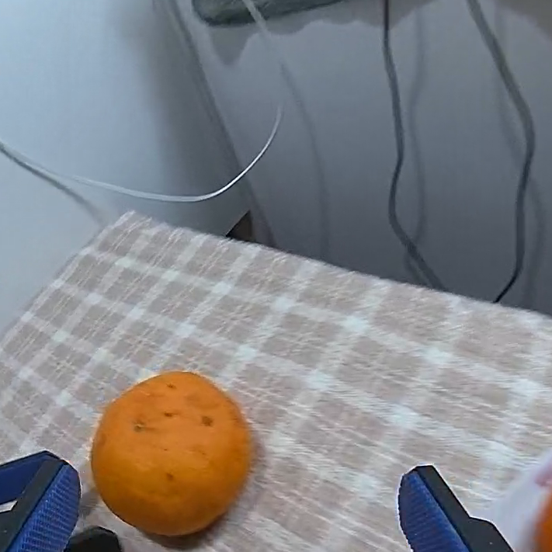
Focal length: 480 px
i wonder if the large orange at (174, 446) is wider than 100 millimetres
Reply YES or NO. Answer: NO.
